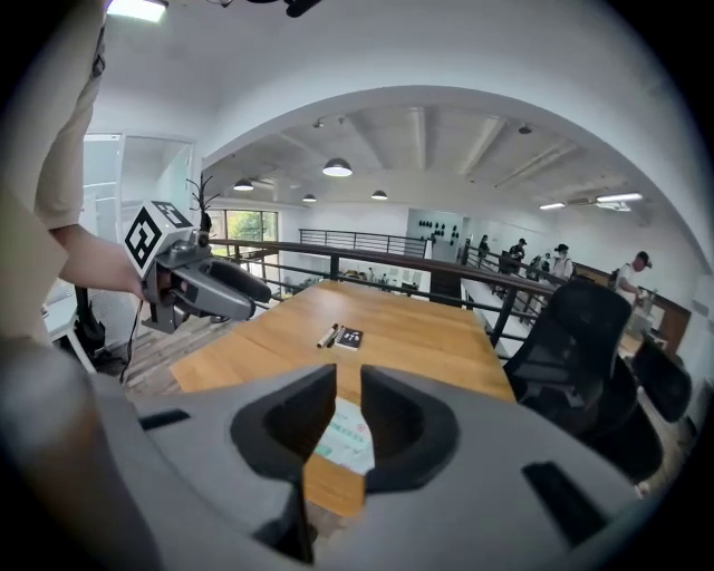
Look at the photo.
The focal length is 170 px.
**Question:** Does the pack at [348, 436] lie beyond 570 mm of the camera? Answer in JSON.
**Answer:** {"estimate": false}

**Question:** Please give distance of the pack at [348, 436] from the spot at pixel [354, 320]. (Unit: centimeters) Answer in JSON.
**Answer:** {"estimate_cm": 48.0}

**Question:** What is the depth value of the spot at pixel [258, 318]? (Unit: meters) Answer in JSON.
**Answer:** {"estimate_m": 0.660}

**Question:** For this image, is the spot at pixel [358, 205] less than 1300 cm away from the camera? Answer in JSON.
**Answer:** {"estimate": true}

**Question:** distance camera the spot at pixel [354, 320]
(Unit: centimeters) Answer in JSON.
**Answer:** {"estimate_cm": 71.2}

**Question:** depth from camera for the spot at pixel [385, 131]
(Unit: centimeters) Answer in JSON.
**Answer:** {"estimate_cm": 285.3}

